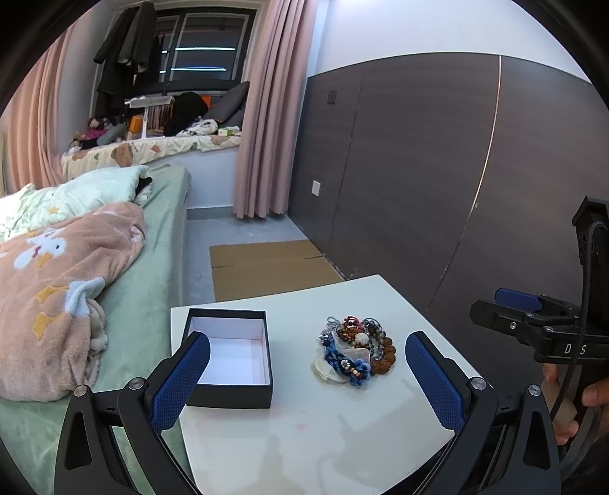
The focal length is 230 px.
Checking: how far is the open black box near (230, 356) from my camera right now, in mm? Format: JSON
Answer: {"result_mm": 290}
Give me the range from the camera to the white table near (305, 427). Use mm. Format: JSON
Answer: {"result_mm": 224}
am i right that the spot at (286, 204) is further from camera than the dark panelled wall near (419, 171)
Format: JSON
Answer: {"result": true}
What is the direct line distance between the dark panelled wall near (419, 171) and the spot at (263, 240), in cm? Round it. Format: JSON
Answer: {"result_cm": 106}
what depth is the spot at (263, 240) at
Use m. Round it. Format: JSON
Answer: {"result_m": 1.52}
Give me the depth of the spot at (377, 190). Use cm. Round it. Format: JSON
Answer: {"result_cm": 97}
